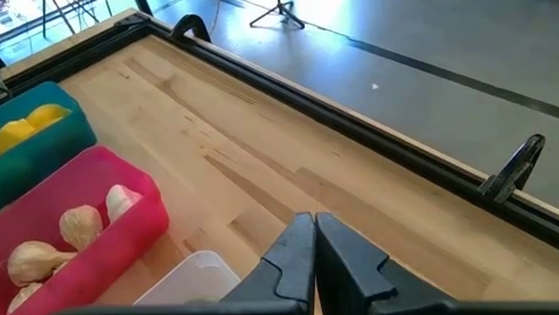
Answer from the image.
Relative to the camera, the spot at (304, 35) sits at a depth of 2.4 m.
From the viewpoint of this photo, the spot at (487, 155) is 1.5 m away.
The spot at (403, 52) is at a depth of 2.1 m.
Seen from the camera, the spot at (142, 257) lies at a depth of 0.4 m.
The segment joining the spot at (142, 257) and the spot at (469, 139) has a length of 1.5 m.
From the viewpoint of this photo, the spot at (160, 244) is 0.4 m away.
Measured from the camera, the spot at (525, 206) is 0.3 m away.
